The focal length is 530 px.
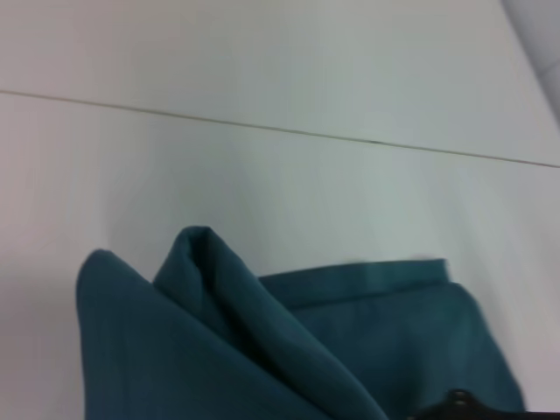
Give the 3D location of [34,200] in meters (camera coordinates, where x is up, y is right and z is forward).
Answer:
(0.008, -0.153, 0.343)

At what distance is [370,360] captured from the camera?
0.435 meters

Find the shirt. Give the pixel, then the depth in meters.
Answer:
(376, 332), 0.452 meters

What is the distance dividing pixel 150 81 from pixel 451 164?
0.375m

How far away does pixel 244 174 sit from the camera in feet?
1.479

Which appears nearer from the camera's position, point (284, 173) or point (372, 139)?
point (284, 173)

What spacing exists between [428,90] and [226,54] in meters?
0.305

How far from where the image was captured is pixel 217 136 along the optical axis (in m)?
0.452

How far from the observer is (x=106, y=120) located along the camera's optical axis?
0.398 metres

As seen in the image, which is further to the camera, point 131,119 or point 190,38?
point 190,38

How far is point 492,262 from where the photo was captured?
1.964 ft

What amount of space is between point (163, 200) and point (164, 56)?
141 millimetres

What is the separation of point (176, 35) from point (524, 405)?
46.5cm

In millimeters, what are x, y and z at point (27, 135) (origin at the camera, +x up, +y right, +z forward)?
(52, -165, 359)

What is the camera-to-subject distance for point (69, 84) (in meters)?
0.394

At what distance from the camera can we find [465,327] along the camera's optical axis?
505mm

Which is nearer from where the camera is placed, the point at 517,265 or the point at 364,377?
the point at 364,377

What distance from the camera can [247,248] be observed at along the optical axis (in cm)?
41.8
